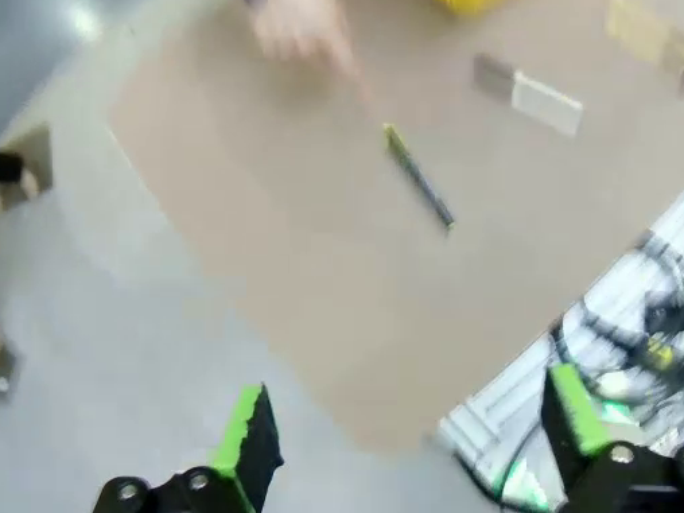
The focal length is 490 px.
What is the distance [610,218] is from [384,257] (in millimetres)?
253

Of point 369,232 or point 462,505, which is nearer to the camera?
point 369,232

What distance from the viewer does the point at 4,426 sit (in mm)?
1607

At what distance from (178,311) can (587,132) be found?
131.6 cm

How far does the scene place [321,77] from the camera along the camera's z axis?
53.7cm

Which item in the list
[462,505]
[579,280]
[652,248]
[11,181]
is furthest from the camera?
[11,181]

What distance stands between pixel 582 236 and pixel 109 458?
1683mm

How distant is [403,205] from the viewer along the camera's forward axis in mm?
511

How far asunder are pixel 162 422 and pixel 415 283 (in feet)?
4.26

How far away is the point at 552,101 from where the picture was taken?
49.0 cm

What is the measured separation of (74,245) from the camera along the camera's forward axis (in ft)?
5.13

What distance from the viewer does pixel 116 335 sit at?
59.87 inches

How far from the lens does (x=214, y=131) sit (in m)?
0.55

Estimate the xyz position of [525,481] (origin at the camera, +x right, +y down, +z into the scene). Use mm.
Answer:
(244, 307, 581)

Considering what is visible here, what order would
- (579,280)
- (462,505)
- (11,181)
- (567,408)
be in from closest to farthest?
1. (567,408)
2. (579,280)
3. (462,505)
4. (11,181)

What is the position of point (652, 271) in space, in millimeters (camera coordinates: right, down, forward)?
(435, 25, 590)

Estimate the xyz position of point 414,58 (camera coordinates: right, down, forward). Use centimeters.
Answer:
(8.1, -22.6, 52.2)

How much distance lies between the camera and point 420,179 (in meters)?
0.51

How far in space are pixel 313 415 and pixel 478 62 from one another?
1160 millimetres

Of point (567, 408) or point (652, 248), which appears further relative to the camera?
point (652, 248)

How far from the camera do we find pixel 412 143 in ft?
1.69

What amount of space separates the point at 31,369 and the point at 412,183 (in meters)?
1.74

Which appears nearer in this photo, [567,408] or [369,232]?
[567,408]
